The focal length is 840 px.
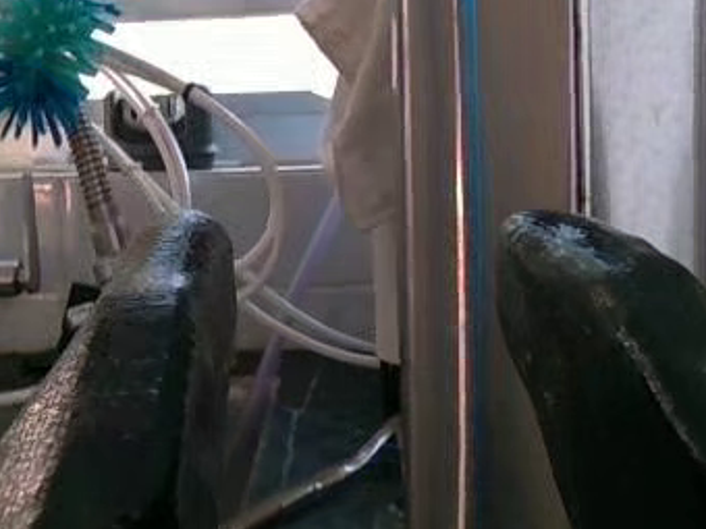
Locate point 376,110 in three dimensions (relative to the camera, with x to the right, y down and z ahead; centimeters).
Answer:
(1.2, -7.7, 41.4)

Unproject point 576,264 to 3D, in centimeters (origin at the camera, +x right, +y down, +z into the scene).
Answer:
(2.2, 0.0, 8.4)

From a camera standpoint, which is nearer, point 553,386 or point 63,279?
point 553,386

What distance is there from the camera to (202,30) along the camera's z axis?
0.599 m

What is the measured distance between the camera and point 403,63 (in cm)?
27.7

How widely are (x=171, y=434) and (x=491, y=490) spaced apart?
22.9cm

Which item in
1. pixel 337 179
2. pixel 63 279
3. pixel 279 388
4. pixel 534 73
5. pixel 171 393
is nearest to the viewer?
pixel 171 393

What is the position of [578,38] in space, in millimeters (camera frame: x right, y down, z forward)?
(67, -68, 250)

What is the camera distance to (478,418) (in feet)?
0.899

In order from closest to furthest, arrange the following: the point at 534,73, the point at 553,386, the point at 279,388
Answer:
the point at 553,386, the point at 534,73, the point at 279,388

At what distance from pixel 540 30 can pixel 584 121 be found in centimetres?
3.1

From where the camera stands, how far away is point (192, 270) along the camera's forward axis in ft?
0.264

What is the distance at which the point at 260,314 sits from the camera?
468mm

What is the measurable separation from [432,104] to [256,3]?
34.6 centimetres

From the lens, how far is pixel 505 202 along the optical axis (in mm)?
262

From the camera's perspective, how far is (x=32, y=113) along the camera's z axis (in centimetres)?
37.8

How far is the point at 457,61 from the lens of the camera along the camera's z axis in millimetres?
260

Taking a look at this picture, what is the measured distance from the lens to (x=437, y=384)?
28.1cm

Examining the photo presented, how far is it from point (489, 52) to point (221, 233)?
18.1 cm

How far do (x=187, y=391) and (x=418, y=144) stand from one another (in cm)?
21.9

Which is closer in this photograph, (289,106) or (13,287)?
(13,287)

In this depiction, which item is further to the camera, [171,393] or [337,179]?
[337,179]

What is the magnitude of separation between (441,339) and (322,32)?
0.750ft
